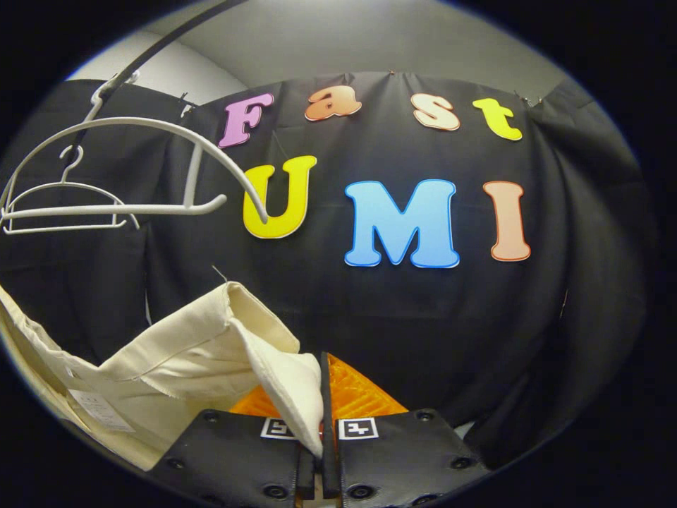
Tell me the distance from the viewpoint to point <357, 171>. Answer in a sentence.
Point <357, 171> sits about 744 mm away.
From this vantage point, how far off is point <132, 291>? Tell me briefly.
About 826 mm from the camera.
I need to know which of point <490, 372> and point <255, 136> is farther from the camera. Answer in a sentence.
Point <255, 136> sits farther back.
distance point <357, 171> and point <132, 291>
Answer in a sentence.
I'd say 1295 mm.
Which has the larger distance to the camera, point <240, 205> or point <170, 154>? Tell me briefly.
Farther: point <170, 154>
